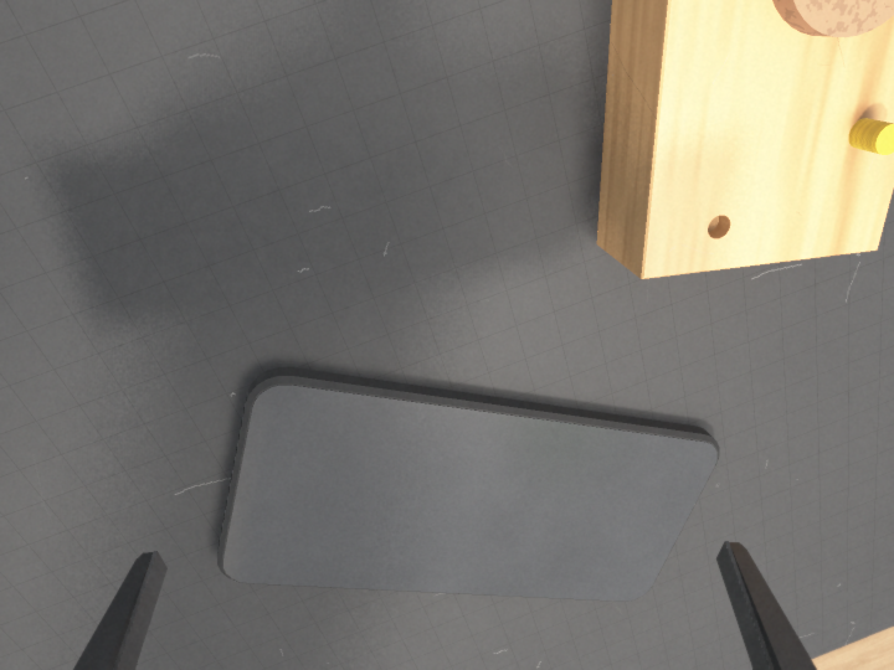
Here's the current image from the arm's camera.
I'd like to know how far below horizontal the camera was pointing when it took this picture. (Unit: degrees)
61
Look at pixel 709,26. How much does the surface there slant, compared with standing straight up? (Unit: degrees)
90
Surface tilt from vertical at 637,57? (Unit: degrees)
0
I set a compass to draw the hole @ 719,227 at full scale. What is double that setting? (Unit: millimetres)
6
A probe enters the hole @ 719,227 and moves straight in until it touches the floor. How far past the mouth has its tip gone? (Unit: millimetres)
5
